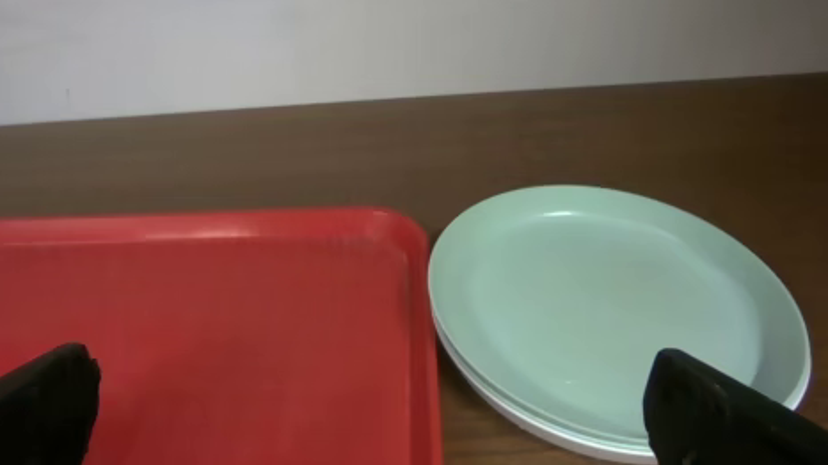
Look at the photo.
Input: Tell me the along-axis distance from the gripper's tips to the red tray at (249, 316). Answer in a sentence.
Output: For the fingertips to be even with the red tray at (249, 316), the arm must advance 8.1 in.
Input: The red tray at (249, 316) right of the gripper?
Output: no
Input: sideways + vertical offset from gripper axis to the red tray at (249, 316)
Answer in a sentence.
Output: Move the gripper 2.9 in to the left and 6.2 in down.
